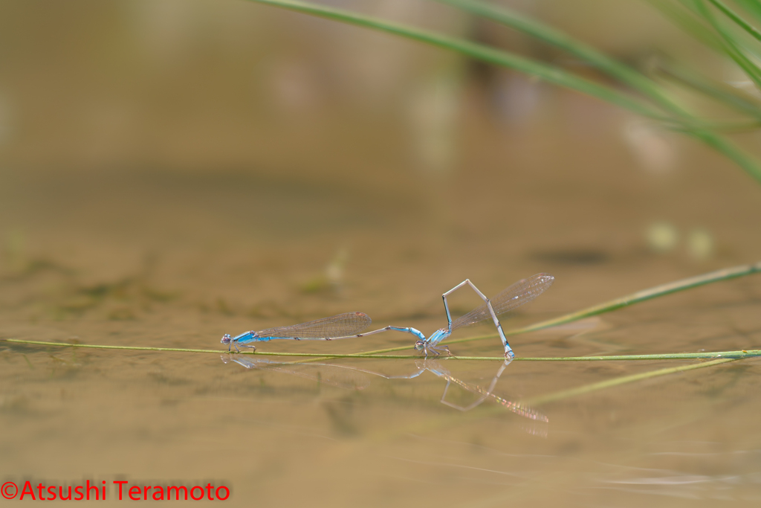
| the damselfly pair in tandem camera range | 11.2 centimetres |
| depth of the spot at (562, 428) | 8.2 centimetres |
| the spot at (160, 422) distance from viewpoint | 8.3 centimetres |
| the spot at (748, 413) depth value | 8.5 centimetres |
